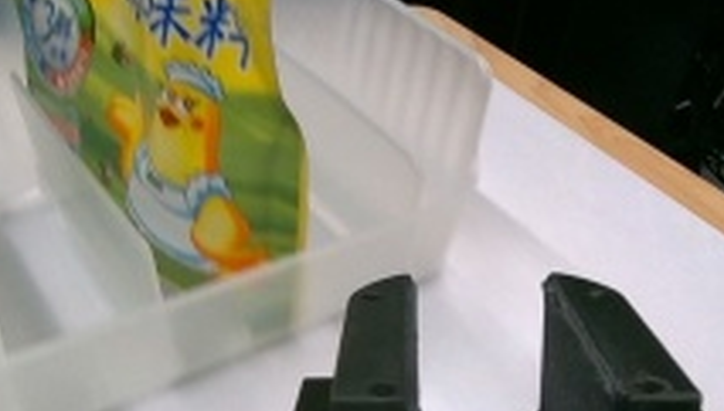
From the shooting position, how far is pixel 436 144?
323 mm

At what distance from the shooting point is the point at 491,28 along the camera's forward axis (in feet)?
4.926

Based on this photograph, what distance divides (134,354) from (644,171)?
0.340 meters

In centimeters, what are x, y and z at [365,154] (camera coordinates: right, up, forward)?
(0.2, 2.2, 32.6)

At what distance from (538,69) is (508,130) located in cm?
119.5

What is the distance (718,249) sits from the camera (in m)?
0.368

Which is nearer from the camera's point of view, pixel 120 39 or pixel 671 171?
pixel 120 39

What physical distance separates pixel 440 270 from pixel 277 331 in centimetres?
8.5

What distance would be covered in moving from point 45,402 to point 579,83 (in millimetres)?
1604

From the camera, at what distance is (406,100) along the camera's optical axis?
33.9 centimetres

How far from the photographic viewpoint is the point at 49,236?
12.62 inches

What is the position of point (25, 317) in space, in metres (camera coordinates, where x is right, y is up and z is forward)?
(-0.126, -0.043, 0.284)

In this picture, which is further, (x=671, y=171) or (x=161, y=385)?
(x=671, y=171)

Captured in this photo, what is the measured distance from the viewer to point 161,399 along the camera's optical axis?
0.845ft

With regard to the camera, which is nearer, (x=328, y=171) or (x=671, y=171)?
(x=328, y=171)

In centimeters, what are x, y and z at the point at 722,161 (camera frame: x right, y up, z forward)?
(90.1, 11.2, 180.4)

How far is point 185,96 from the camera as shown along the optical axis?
22.7 centimetres

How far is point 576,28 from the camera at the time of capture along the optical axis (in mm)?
1541

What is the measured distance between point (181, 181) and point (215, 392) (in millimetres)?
77

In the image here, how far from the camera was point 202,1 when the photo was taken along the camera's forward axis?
21.0cm

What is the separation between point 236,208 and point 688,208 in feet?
0.986

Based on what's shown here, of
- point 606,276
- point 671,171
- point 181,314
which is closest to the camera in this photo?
point 181,314

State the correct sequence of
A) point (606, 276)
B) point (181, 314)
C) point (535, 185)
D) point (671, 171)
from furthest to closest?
point (671, 171) → point (535, 185) → point (606, 276) → point (181, 314)
